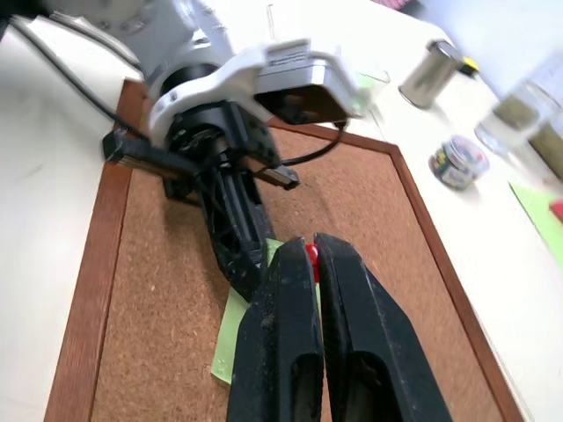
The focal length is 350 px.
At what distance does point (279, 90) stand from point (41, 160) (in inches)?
6.69

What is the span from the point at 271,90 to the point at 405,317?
0.415 feet

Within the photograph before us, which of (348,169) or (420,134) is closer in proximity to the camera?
(348,169)

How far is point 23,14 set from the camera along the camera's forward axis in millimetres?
217

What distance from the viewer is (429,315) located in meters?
0.267

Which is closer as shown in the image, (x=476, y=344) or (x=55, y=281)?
(x=55, y=281)

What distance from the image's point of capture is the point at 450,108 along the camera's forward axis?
55.5 cm

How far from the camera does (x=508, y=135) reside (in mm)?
512

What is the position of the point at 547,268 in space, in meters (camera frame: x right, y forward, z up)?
(0.304, 0.387, -0.064)

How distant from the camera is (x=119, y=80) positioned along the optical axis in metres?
0.296

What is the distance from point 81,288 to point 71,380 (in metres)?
0.044

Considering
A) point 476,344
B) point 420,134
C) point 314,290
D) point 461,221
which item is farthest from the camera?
point 420,134

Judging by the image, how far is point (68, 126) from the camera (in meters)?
0.249

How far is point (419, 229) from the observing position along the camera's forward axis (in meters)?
0.326

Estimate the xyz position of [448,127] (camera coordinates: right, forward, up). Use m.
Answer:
(0.250, 0.507, 0.123)

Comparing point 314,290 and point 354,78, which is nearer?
point 314,290

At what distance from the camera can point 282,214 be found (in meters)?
0.267

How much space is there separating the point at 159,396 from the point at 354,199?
21.9 centimetres

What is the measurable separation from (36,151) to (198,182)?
130mm

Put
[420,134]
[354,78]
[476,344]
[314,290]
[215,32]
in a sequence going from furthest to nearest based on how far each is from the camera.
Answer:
[420,134] → [476,344] → [215,32] → [354,78] → [314,290]

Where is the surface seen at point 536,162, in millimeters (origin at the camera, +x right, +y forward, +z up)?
(421, 561, 81)

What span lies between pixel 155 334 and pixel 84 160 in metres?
0.134

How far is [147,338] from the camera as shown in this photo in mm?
178
